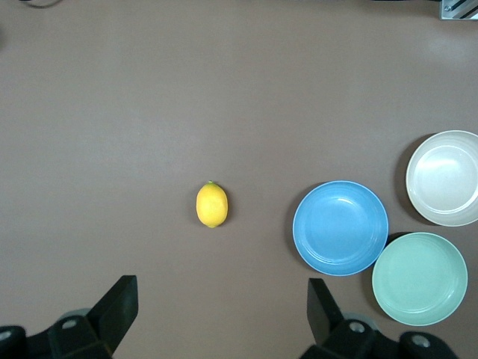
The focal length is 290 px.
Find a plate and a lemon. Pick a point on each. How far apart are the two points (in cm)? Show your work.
Plate: at (340, 222), depth ≈ 61.2 cm
Lemon: at (211, 200), depth ≈ 55.6 cm
Difference across the image ≈ 27.2 cm
Depth difference = 61.2 - 55.6 = 5.6 cm
Distance = sqrt(difference across the image^2 + depth difference^2) = sqrt(27.2^2 + 5.6^2) = 27.8 cm
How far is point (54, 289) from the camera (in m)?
0.63
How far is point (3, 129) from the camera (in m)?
0.62
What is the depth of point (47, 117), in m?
0.62
